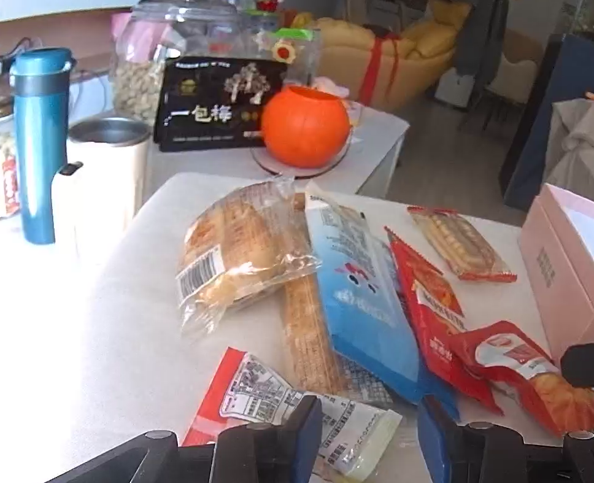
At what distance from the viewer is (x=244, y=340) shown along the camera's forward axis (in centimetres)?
23.7

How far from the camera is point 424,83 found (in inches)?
76.60

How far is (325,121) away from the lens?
2.381 feet

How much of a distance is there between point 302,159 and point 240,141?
13.5 cm

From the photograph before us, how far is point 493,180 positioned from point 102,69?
2.077 m

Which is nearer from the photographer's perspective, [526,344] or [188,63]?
[526,344]

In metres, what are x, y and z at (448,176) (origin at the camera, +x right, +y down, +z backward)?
(0.741, -0.335, -2.186)

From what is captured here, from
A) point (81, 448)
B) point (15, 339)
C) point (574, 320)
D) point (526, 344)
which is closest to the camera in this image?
point (81, 448)

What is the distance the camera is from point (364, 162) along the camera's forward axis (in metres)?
0.887

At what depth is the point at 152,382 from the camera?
20.3 centimetres

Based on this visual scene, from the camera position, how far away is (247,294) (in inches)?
9.24

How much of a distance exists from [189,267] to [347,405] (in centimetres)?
12.3

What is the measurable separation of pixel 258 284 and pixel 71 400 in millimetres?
110

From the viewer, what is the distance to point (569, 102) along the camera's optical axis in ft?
5.483

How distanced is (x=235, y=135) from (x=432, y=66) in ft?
4.582

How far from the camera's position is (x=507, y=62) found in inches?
107.75

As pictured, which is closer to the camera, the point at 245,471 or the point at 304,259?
the point at 245,471

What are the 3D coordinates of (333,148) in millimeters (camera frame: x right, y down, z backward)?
(58, -154, -753)

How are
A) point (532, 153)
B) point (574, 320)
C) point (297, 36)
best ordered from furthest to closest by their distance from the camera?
point (532, 153), point (297, 36), point (574, 320)

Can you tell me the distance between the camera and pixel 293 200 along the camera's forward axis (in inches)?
11.01

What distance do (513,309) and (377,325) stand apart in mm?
162

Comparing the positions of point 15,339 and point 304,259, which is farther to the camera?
point 15,339

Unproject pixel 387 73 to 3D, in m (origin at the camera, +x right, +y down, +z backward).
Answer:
(0.363, -0.723, -1.847)
